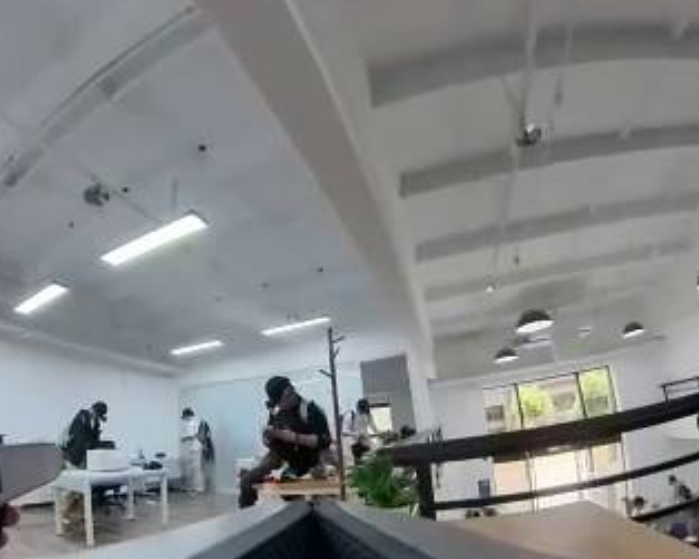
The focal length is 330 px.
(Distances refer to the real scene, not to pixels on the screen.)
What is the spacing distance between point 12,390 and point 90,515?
2932mm

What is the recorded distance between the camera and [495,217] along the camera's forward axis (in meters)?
4.902

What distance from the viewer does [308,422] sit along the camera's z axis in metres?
2.492

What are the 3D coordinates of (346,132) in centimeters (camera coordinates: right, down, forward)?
(-0.6, -56.4, 127.6)

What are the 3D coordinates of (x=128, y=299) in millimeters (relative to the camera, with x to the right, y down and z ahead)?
(-4122, 260, 5525)

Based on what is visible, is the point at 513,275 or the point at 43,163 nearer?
the point at 43,163

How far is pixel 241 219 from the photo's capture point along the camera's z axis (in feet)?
13.772

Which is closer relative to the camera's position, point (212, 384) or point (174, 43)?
point (174, 43)

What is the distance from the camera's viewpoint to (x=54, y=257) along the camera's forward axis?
390.6cm

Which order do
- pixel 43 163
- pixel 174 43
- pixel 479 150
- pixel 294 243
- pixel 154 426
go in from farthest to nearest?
pixel 154 426, pixel 294 243, pixel 479 150, pixel 43 163, pixel 174 43

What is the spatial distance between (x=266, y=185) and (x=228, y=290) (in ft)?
9.102

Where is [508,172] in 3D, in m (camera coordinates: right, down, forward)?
(1.858, -1.279, 3.830)

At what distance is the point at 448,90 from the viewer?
2.970m

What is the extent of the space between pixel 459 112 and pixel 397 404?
489.8cm

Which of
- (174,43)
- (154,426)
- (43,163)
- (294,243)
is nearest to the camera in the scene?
(174,43)

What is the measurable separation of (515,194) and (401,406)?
4074 mm

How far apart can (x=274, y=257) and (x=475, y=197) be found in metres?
2.988

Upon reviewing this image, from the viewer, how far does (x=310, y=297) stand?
6529 millimetres

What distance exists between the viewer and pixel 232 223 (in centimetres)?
423.9

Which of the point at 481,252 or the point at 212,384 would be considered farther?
the point at 212,384

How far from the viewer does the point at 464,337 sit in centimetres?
700.4

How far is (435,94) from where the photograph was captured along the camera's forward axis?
3012mm

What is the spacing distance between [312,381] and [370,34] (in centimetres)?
559.3
